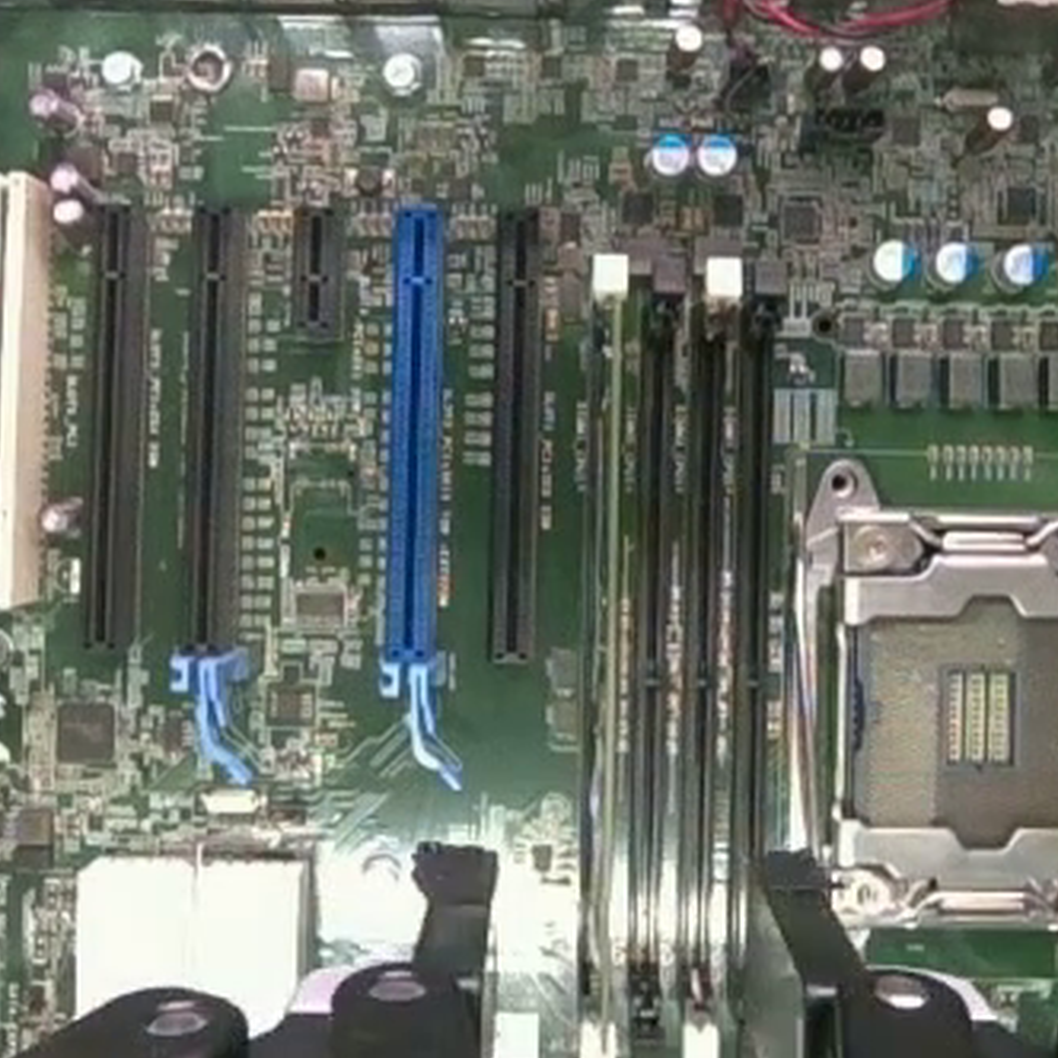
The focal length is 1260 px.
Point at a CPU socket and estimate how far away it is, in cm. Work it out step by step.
Location: (986, 775)
Edge pixels: (984, 924), (998, 513)
Size in the image = sqrt((998 - 984)^2 + (924 - 513)^2) = 411 px
Actual size ≈ 8.3 cm
Depth = focal length * actual size / size in the image = 1260 * 8.3 / 411 = 25.4 cm
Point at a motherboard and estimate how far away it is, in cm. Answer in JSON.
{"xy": [632, 454], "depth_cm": 25.7}
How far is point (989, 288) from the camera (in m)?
0.26
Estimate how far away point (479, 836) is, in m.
0.25
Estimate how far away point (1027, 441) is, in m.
0.26
